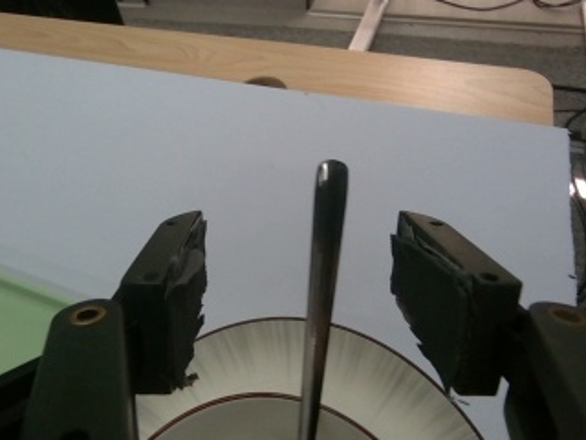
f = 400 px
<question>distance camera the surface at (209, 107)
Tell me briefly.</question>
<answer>The range from the camera to the surface at (209, 107) is 343 mm.</answer>
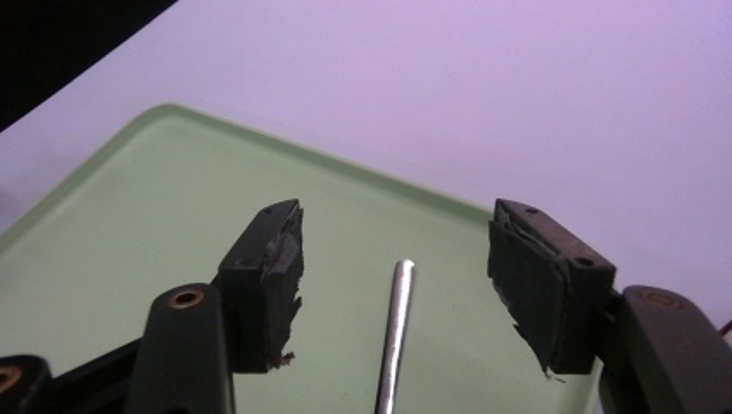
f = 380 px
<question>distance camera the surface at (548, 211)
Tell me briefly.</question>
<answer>The range from the camera to the surface at (548, 211) is 195 mm.</answer>
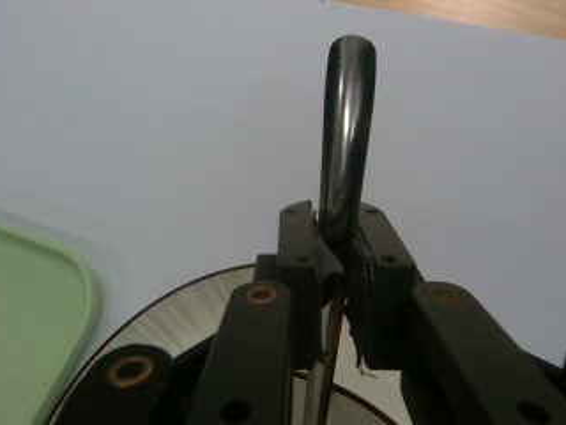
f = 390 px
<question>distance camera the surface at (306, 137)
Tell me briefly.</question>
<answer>The range from the camera to the surface at (306, 137) is 229 mm.</answer>
